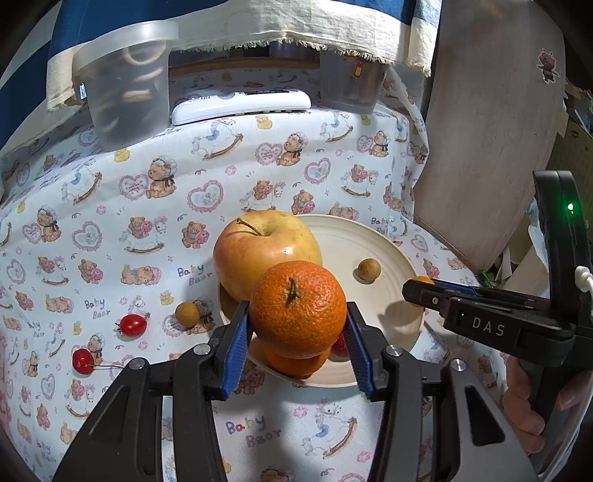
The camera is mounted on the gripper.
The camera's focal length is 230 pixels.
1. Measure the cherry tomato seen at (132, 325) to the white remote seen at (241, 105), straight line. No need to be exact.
Around 228 mm, point to point.
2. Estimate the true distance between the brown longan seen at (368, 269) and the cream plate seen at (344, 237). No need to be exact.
roughly 61 mm
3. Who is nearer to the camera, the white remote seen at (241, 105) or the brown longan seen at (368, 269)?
It looks like the white remote is nearer.
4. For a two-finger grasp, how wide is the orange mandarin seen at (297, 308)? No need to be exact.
Probably around 45 mm.
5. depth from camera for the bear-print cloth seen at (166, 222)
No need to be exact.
194 mm, roughly.
